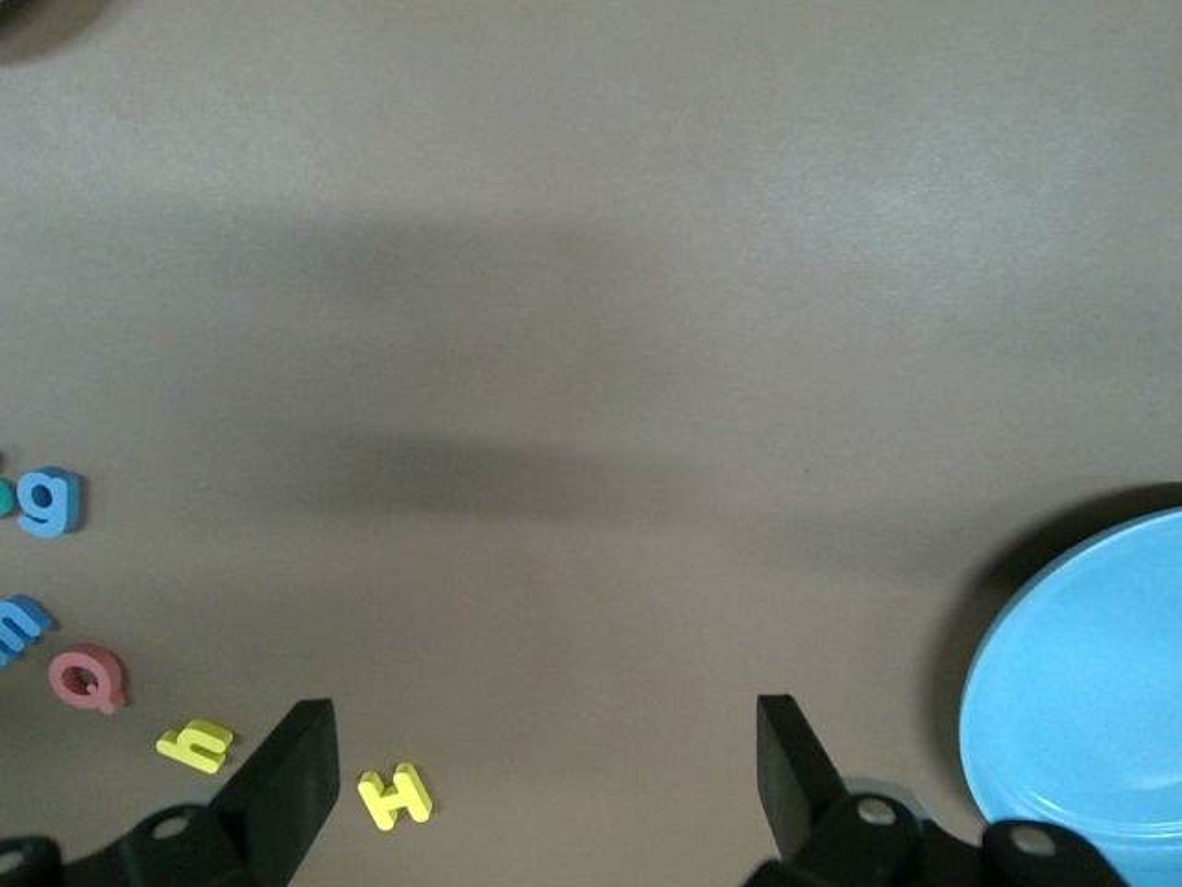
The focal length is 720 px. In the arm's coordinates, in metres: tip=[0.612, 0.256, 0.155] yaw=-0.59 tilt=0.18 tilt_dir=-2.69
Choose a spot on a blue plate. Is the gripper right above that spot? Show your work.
Blue plate: at (1073, 692)
Where the gripper would land: (599, 485)
Gap right in the image ≈ 0.215 m
Gap up in the image ≈ -0.097 m
Image right, in the arm's axes = (cos(yaw), sin(yaw)) = (cos(-0.59), sin(-0.59)) = (0.831, -0.556)
Image up, in the arm's axes = (-sin(yaw), cos(yaw)) = (0.556, 0.831)
Move = gap right × image right + gap up × image up = 0.215 × (0.831, -0.556) + (-0.097) × (0.556, 0.831) = (0.125, -0.200) m
New position = tip + move = (0.612, 0.256) + (0.125, -0.200) = (0.737, 0.056) m
Distance to move = √(0.125² + (-0.200)²) = 0.236 m
Lined up (within 0.02 m)? 0.236 ≥ 0.02, so no
